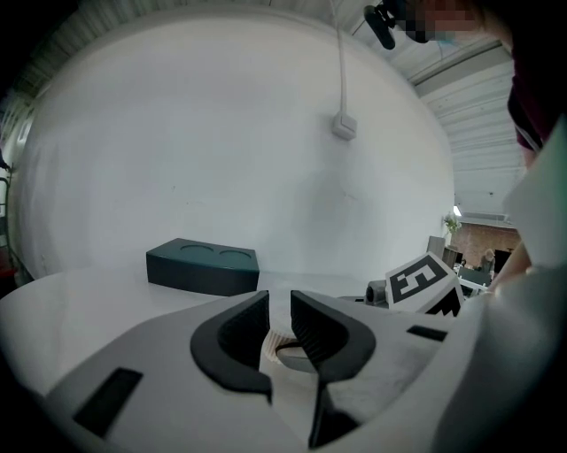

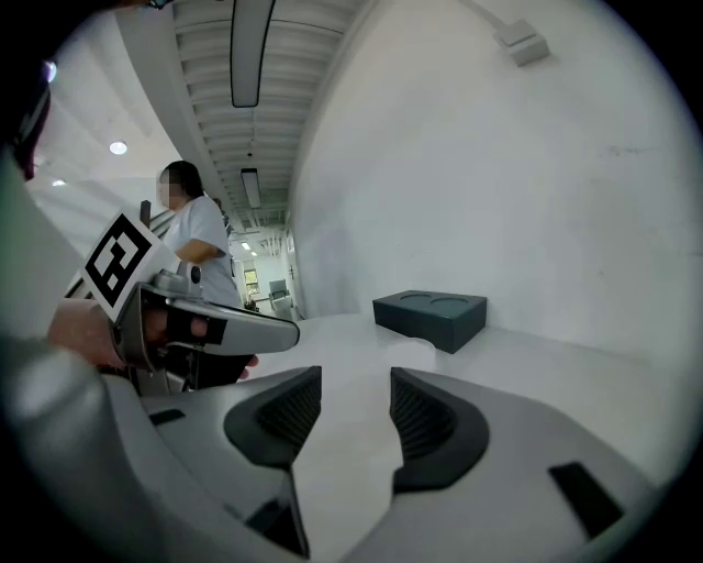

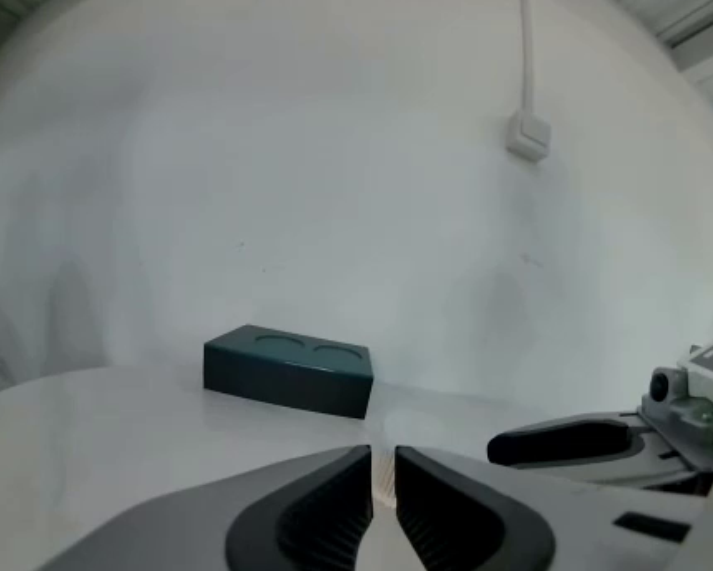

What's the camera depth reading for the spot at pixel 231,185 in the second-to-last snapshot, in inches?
80.4

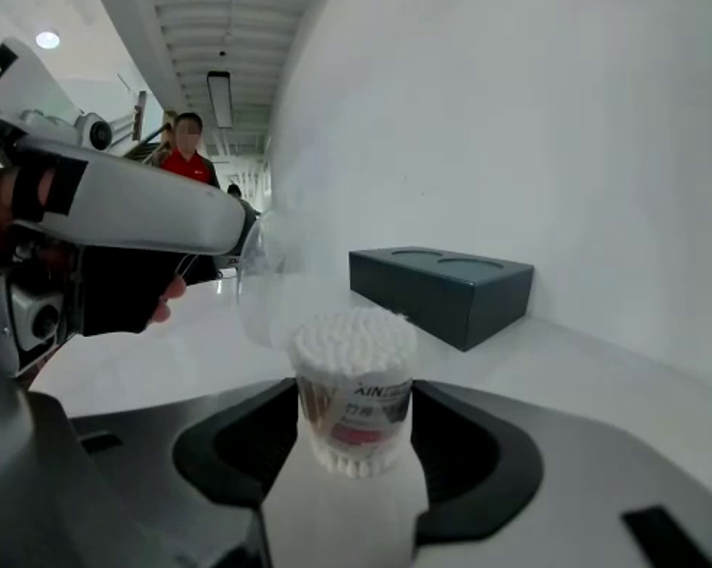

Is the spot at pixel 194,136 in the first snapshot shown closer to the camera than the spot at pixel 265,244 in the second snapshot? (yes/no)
Yes

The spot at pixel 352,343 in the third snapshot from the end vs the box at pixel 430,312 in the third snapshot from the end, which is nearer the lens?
box at pixel 430,312 in the third snapshot from the end

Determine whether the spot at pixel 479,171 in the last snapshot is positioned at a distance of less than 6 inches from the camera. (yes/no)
No

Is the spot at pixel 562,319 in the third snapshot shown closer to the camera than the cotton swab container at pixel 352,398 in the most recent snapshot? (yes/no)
No

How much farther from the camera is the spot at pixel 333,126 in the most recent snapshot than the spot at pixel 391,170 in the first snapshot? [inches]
7.1

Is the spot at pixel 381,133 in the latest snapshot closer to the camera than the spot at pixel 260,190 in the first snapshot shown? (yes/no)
No

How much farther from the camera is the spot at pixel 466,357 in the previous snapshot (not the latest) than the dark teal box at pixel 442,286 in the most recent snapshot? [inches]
10.1

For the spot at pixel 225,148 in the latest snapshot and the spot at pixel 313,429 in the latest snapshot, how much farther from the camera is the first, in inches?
103.4

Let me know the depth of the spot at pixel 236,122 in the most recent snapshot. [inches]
91.0

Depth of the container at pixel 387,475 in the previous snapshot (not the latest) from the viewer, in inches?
7.1

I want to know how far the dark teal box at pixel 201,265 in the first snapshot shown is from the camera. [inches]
9.2

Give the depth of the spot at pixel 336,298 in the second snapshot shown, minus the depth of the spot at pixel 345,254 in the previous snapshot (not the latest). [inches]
28.4

